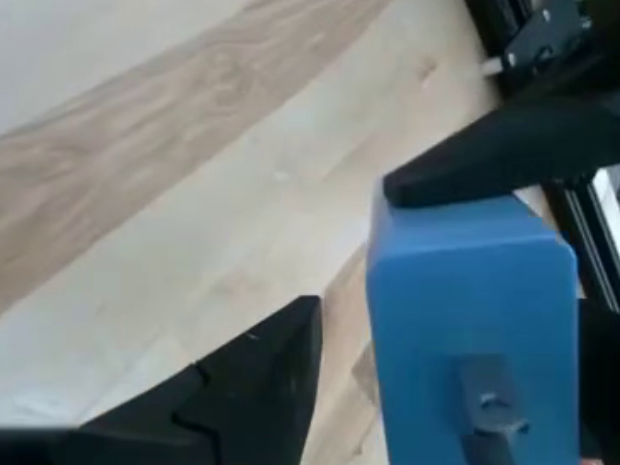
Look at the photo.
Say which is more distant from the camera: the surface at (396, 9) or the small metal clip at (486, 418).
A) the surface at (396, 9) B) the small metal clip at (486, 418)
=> A)
